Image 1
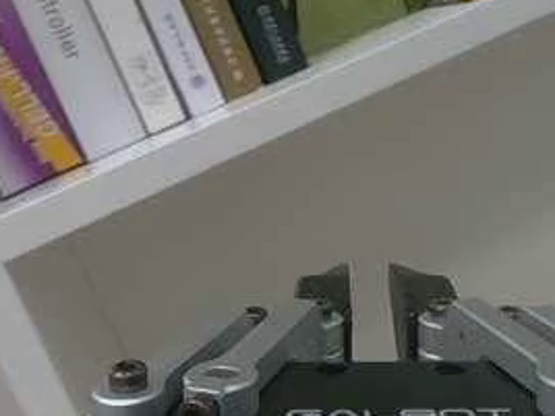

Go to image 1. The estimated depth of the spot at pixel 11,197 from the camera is 15.4 in.
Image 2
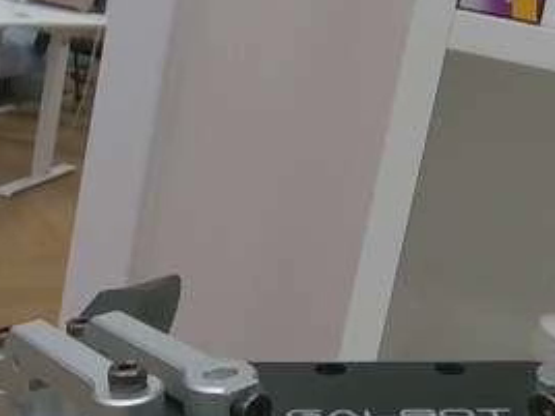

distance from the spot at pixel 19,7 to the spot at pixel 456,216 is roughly 134.3 in
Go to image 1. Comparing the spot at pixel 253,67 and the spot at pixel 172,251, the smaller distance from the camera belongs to the spot at pixel 253,67.
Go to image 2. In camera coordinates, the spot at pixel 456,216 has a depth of 24.1 in.
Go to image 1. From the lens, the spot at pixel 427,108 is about 24.4 in away.
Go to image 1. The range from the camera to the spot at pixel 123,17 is 15.1 in.
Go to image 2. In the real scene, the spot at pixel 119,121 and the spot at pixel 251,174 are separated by 4.5 in, point to point.
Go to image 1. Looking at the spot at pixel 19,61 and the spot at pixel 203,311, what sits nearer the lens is the spot at pixel 19,61.
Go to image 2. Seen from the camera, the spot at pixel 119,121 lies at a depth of 25.7 in.
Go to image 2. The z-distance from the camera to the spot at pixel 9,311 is 94.9 in.
